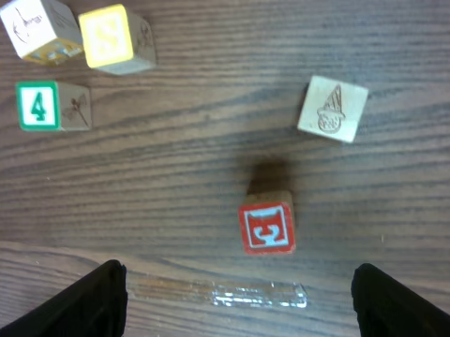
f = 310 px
After a quarter turn clockwise, is the cream cube at (336, 98) below or above the teal-lettered block at (54, 102)?
=> below
After img = np.fliplr(img), which side of the teal-lettered block at (54, 102) is the cream cube at (336, 98) on, left or right?
=> left
